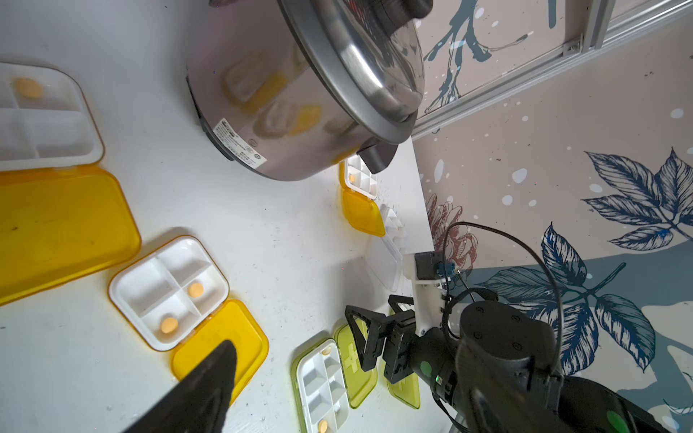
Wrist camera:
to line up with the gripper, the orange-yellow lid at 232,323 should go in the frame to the right.
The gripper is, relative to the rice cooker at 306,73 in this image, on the right.
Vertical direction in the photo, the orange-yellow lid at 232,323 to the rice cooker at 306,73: up.
